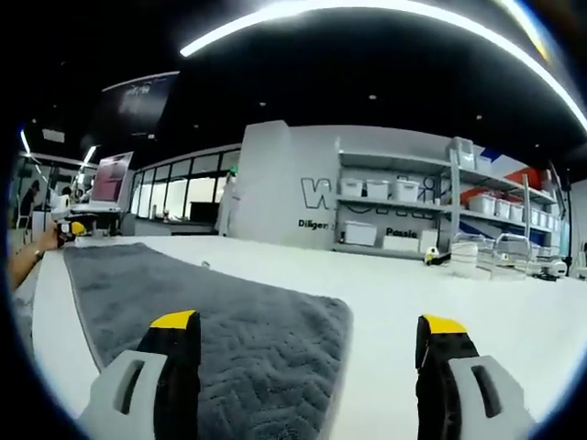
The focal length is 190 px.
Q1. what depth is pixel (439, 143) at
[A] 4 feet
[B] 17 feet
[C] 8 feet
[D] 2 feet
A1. C

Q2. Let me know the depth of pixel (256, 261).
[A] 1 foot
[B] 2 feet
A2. B

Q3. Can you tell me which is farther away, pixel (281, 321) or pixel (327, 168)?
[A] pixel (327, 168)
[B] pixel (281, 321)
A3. A

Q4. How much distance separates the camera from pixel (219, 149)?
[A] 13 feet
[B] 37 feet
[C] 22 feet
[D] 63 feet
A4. A

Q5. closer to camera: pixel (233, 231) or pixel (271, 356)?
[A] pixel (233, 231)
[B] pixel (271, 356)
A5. B

